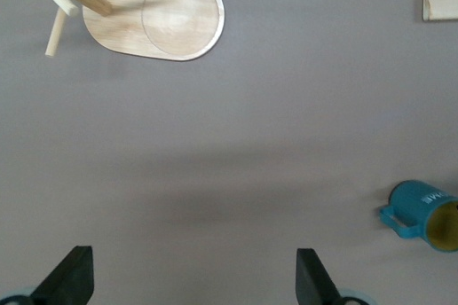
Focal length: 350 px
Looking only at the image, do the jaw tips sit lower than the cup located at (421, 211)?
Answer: Yes.
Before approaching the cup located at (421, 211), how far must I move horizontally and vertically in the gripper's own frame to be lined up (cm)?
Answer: Move 30 centimetres right and 9 centimetres down.
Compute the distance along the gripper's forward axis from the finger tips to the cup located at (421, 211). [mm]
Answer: About 318 millimetres along the axis.
